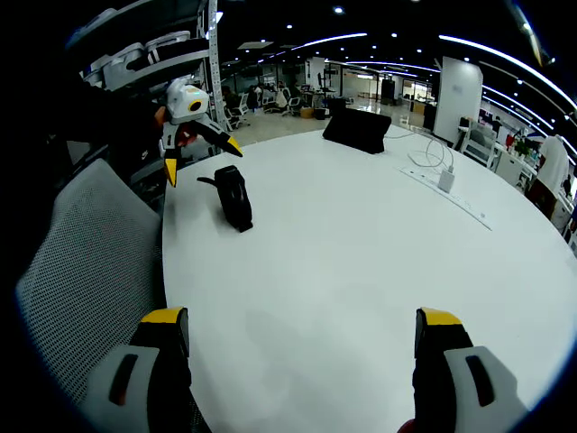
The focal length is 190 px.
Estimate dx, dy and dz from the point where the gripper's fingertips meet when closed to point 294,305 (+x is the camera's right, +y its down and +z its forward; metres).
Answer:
(-0.006, 0.034, 0.080)

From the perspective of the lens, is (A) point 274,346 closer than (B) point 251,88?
Yes

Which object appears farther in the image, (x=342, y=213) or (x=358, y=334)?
(x=342, y=213)

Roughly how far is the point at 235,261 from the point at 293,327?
125mm

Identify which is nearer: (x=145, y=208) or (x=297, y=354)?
(x=297, y=354)

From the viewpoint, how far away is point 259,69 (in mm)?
4453

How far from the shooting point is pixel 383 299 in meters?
0.201

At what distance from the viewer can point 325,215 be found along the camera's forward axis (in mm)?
325

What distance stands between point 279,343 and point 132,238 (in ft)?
0.969

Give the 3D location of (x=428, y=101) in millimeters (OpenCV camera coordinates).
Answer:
(3920, -3561, 3805)

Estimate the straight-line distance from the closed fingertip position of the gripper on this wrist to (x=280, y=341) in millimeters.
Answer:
82

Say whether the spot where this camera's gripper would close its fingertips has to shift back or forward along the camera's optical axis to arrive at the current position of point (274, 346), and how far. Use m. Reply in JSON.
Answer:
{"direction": "forward", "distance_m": 0.042}

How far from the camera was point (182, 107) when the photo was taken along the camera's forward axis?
24.8 centimetres

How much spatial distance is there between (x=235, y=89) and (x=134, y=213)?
604.3 centimetres

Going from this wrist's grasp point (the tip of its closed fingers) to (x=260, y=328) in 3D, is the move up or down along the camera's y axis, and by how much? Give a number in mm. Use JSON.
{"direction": "down", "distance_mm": 55}

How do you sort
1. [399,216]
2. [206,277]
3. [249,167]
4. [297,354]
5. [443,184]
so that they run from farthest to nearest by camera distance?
[249,167], [443,184], [399,216], [206,277], [297,354]

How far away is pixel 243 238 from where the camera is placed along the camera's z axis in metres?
0.291

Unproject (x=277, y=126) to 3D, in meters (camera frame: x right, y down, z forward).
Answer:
(-0.400, -2.007, 3.689)

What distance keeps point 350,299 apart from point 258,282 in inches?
4.52

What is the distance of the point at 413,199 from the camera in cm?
35.1

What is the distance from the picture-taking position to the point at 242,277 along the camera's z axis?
23.7cm

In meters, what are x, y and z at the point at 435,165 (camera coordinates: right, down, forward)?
(0.459, -0.186, 0.494)

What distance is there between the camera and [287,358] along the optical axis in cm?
15.8

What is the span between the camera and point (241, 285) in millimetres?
228

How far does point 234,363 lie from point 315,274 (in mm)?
146

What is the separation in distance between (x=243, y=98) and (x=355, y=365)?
15.739 feet

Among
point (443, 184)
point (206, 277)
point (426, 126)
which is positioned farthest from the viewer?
point (426, 126)
